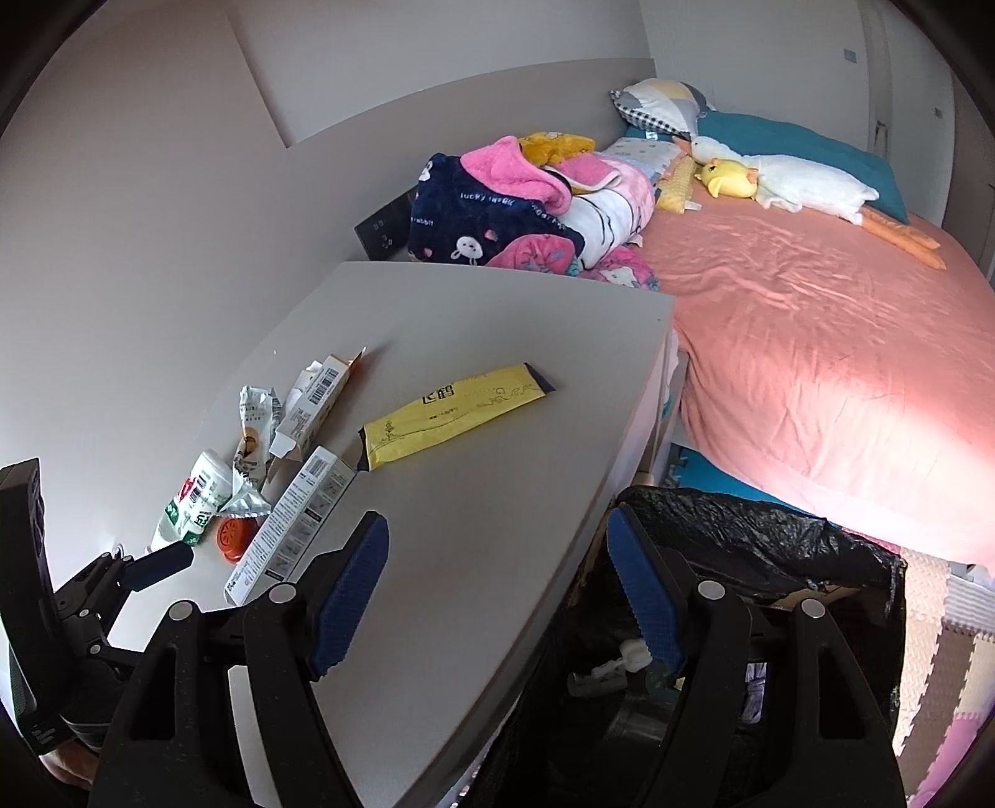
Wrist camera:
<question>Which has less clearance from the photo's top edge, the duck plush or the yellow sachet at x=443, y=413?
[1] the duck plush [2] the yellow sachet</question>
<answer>[1] the duck plush</answer>
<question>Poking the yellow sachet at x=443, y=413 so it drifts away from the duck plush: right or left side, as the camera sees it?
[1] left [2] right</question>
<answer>[2] right</answer>
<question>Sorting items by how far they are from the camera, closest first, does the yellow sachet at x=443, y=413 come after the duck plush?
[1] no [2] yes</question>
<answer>[1] no</answer>
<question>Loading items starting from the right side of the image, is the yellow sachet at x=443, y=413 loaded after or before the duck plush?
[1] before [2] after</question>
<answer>[2] after</answer>
